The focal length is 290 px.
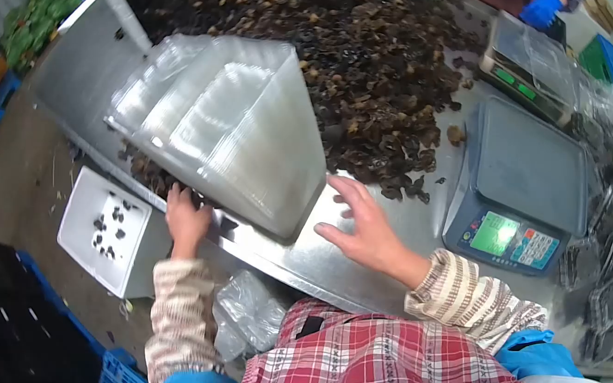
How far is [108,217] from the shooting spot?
1334 mm

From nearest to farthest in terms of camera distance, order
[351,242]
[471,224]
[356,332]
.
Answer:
[356,332] → [351,242] → [471,224]

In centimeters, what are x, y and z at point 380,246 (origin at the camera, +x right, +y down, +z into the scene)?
(9.2, 7.0, 34.4)

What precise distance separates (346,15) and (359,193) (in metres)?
0.546

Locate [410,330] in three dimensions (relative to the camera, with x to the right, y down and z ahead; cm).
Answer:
(11.1, 15.4, 27.1)

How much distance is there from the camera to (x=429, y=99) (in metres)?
0.623

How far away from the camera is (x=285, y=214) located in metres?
0.475

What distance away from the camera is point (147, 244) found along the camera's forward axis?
41.68 inches

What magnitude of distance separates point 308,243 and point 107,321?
1.479 m

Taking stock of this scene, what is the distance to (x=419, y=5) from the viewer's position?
0.709 m

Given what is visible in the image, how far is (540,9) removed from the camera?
468 mm

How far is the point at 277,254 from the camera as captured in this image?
569 mm

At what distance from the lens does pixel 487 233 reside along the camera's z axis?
0.496 metres

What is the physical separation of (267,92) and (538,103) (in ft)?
2.589

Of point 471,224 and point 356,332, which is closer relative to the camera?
point 356,332

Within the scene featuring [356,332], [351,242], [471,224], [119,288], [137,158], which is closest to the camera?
[356,332]

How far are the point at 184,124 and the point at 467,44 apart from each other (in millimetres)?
832

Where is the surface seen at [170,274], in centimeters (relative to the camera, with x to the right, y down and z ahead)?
(-21.3, 12.9, 39.4)

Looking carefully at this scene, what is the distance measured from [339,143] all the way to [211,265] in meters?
1.094

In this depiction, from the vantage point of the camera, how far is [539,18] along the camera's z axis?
19.12 inches

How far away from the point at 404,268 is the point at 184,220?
0.360 meters

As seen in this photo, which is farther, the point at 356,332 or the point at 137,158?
the point at 137,158
